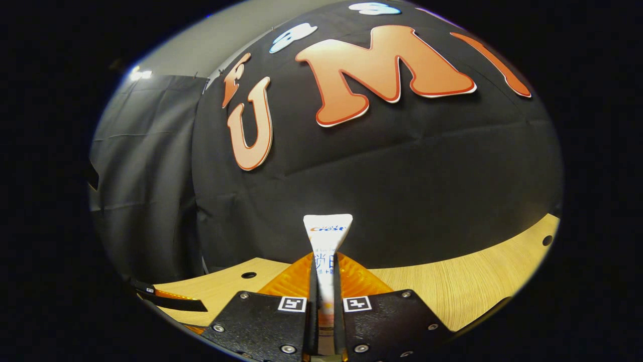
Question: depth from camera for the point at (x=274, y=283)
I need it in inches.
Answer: Its depth is about 3.3 in.

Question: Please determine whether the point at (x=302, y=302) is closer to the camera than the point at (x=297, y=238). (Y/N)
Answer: Y

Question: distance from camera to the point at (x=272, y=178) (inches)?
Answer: Roughly 16.8 in.

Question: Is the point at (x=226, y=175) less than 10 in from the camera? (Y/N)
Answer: N

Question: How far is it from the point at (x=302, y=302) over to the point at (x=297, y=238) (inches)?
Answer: It's about 14.9 in.

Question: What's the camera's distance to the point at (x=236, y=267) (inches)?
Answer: Approximately 18.5 in.

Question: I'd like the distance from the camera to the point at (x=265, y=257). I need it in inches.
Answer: About 21.3 in.

